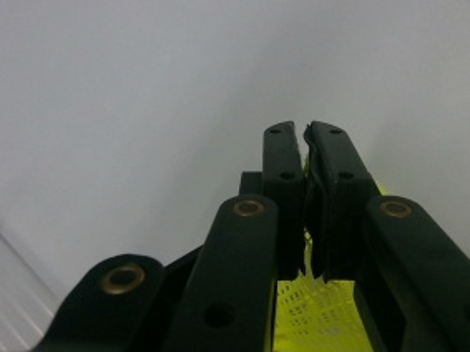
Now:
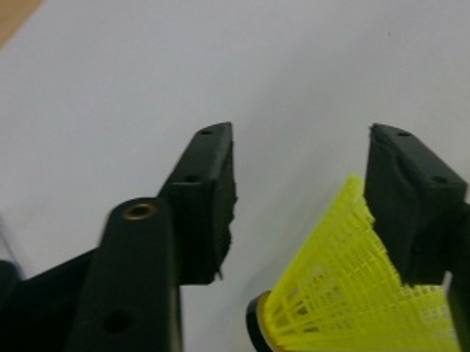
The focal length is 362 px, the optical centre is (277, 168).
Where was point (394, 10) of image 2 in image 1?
out of view
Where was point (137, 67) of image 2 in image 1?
[91, 11]
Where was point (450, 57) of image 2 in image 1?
out of view
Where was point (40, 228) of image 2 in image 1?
[28, 208]
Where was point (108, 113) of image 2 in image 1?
[72, 71]
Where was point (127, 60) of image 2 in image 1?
[78, 6]
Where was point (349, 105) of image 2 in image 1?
[341, 10]
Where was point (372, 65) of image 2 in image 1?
out of view
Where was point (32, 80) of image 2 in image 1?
out of view
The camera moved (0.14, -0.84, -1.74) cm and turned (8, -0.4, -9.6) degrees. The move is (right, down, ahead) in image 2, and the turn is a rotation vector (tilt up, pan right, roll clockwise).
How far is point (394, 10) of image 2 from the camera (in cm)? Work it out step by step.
In image 1: out of view, so can't triangulate
Depth ≈ 17.7 cm
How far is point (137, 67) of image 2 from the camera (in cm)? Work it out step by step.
In image 1: (91, 11)
Lens distortion: small
Without the rotation = (91, 11) rotated by (-8, 0.4, 9.6) degrees = (127, 42)
Shift in y = 42 − 67 = -25 px
Pixels from centre = 42 − 168 = -126 px
Depth = (focal length × move down − pixels from centre × move ahead) ÷ shift = (362 × (-0.84) − (-126) × (-1.74)) ÷ (-25) = (-304.08 − 219.24) ÷ (-25) = -523.32 ÷ (-25) = 20.9 cm
